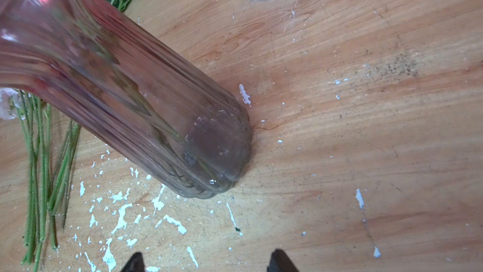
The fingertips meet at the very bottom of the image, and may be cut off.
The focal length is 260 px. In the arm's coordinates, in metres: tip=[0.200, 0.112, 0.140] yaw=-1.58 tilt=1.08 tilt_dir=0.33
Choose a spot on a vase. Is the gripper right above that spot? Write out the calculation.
Vase: at (20, 27)
Going straight down, the gripper lands at: (297, 267)
Gap right in the image ~ -0.037 m
Gap up in the image ~ 0.070 m
Image right, in the arm's axes = (cos(yaw), sin(yaw)) = (cos(-1.58), sin(-1.58)) = (-0.009, -1.000)
Image up, in the arm's axes = (-sin(yaw), cos(yaw)) = (1.000, -0.009)
Move = gap right * image right + gap up * image up = -0.037 * (-0.009, -1.000) + 0.070 * (1.000, -0.009) = (0.070, 0.036) m
Goal = tip + move = (0.200, 0.112) + (0.070, 0.036) = (0.270, 0.148) m
Distance to move = sqrt(0.070**2 + 0.036**2) = 0.079 m
Lined up (within 0.02 m)? 0.079 >= 0.02, so no
